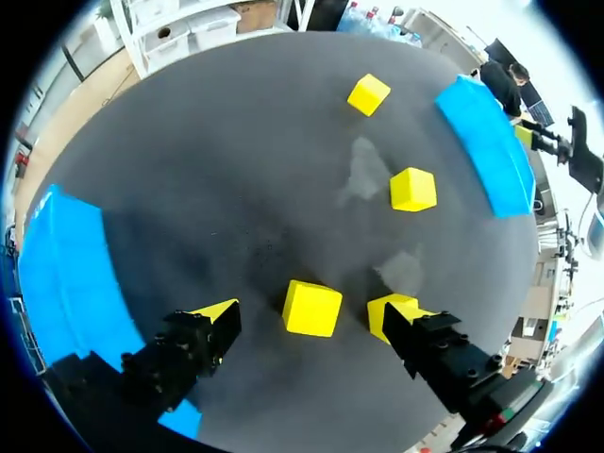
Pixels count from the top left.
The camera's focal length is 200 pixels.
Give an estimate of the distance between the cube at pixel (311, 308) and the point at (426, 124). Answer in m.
0.26 meters
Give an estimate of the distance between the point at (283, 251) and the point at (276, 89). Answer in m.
0.16 meters
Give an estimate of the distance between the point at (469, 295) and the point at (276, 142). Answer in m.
0.29 meters
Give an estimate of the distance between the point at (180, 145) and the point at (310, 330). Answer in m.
0.18 meters
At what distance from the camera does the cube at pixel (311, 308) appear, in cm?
12 centimeters
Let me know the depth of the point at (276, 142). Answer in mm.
156 millimeters
